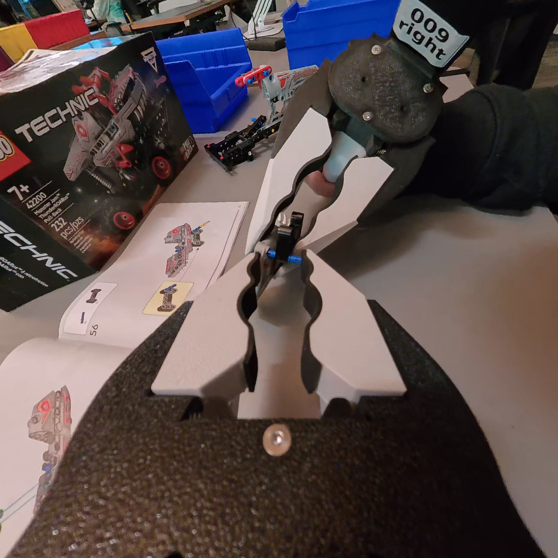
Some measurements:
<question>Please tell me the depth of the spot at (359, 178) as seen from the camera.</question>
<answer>~15.1 centimeters</answer>
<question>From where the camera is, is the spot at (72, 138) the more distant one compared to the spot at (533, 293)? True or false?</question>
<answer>true</answer>
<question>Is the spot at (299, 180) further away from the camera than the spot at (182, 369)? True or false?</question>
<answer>true</answer>
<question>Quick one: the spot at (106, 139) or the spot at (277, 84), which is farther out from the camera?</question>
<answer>the spot at (277, 84)</answer>
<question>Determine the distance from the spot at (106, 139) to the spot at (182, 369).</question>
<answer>~28.9 centimeters</answer>
